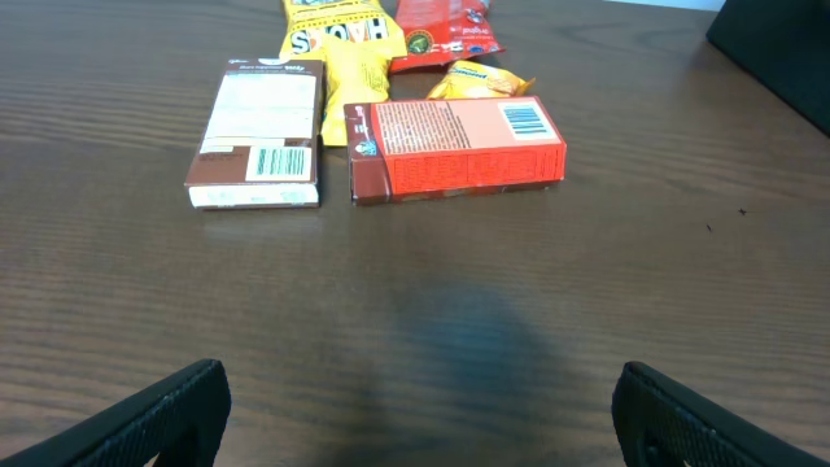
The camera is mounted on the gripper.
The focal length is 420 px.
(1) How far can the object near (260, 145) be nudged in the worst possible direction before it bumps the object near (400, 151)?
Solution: about 0.019m
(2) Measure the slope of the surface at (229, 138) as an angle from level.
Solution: about 1 degree
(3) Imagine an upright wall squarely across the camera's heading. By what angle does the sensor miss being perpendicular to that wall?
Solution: about 39 degrees
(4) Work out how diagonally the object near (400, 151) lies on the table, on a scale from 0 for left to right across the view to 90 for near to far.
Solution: about 11 degrees
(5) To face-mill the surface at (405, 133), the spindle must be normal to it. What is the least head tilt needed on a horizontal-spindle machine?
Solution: about 88 degrees
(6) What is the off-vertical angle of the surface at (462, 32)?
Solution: about 77 degrees
